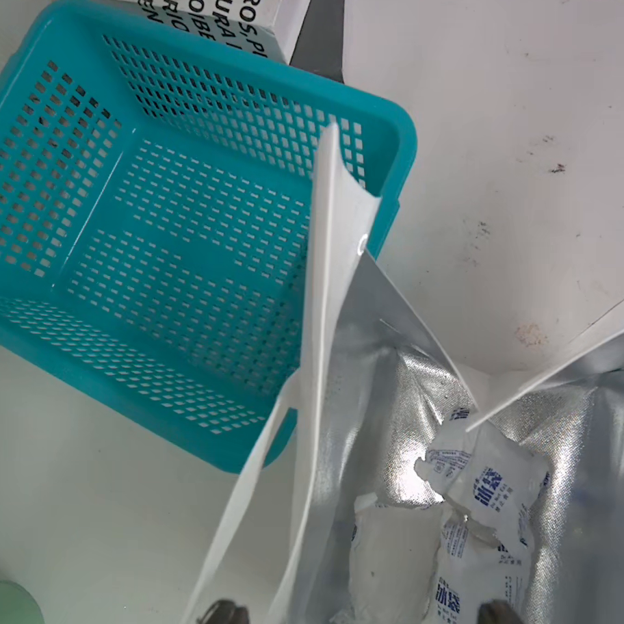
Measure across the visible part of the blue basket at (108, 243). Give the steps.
Real size ≈ 26.2 cm
Edge pixels: (66, 381), (250, 55)
Apparent size = √((250 − 66)² + (381 − 55)²) = 374 px
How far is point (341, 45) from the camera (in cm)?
42.3
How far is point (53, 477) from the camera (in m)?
0.429
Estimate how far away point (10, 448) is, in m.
0.440
